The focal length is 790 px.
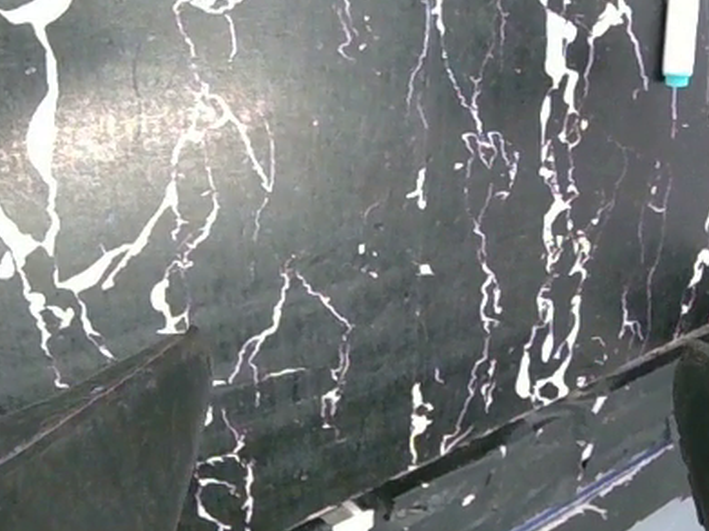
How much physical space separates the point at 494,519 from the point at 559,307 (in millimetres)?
120

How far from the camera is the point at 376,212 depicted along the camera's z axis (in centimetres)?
28.6

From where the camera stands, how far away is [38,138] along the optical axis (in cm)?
21.4

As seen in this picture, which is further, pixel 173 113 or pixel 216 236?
pixel 216 236

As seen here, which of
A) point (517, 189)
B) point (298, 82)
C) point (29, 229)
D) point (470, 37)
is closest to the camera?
point (29, 229)

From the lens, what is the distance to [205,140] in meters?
0.240

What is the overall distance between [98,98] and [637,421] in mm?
365

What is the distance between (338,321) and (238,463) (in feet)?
0.204

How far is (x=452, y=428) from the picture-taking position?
0.356 m

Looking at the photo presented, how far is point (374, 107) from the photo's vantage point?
0.269 m

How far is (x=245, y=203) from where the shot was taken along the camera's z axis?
0.256 meters

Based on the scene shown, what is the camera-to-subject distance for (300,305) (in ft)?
0.925

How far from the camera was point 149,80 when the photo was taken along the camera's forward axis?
8.82 inches

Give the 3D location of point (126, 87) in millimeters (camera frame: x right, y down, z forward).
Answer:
(-62, -49, 221)

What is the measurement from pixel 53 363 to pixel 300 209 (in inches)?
3.47

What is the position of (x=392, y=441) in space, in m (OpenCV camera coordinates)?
(0.017, 0.074, 0.335)

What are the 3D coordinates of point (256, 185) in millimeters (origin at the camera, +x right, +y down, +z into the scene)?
(-30, -26, 255)

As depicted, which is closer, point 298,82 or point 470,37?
point 298,82

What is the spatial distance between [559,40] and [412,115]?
0.077 metres

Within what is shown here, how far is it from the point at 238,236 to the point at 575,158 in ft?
0.528

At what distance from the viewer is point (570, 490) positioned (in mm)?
439

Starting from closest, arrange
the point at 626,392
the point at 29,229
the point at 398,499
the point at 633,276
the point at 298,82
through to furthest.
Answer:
the point at 29,229 → the point at 298,82 → the point at 398,499 → the point at 633,276 → the point at 626,392
